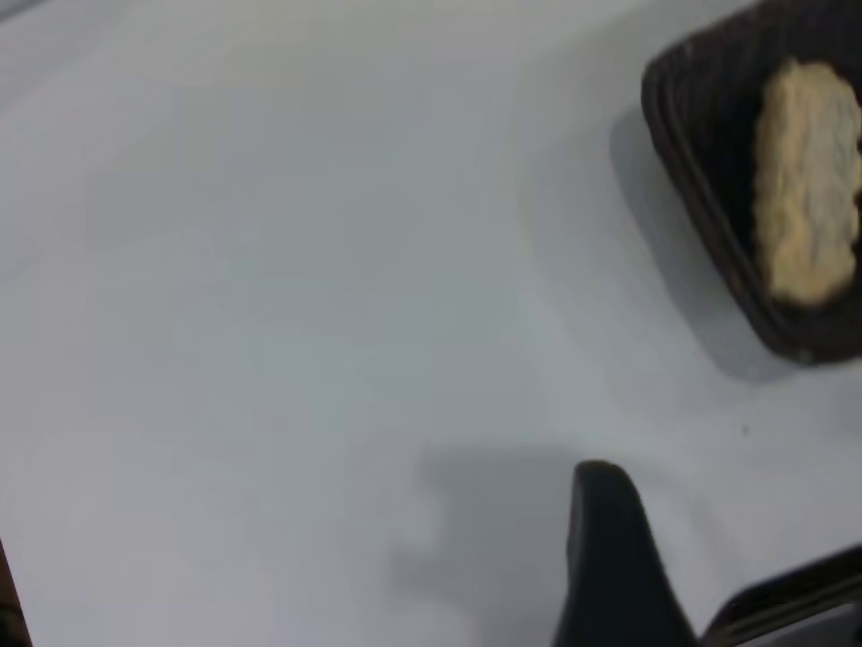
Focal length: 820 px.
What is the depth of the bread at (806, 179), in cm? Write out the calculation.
Real span ≈ 14.3 cm
Endpoints: (804, 305), (809, 64)
Span in pixels = sqrt((809 - 804)^2 + (305 - 64)^2) = 241 px
Depth = focal length * real span / span in pixels = 820 * 14.3 / 241 = 48.7 cm
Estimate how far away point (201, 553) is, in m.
0.554
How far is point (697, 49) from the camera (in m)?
0.454
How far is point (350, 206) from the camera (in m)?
0.573
